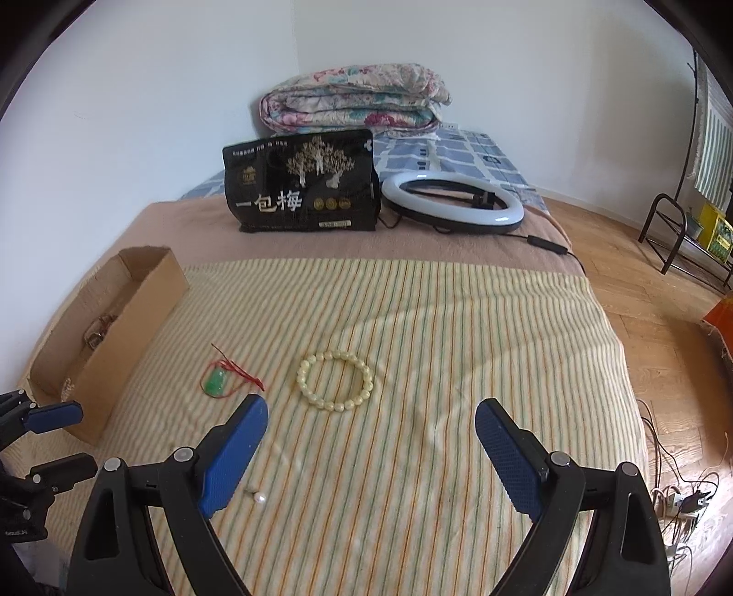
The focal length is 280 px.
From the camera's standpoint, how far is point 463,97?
1.056m

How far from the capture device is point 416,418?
20.5cm

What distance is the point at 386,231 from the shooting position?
1.297ft

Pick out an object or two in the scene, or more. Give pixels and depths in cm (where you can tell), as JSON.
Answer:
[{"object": "black snack bag", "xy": [302, 183], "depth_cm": 35.9}, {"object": "cream bead bracelet", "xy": [336, 380]}, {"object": "ring light", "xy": [454, 201]}]

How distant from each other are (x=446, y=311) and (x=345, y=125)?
0.994m

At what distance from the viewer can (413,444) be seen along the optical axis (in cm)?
19.1

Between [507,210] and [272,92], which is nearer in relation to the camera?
[507,210]

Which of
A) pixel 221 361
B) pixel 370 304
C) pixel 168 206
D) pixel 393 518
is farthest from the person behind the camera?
pixel 168 206

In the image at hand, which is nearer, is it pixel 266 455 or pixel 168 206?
pixel 266 455

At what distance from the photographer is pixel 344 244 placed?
37.7cm

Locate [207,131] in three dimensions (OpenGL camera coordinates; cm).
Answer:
(-55.4, 64.5, -69.1)

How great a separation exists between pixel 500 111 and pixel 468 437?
1.582 m

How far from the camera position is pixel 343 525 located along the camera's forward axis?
152 mm

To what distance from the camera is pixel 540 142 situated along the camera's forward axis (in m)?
1.107

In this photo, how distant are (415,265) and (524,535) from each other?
295 mm

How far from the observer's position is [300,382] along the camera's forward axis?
0.741ft

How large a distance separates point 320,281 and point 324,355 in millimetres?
105

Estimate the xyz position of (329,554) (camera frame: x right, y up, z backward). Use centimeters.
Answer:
(-2.6, -15.6, -13.7)
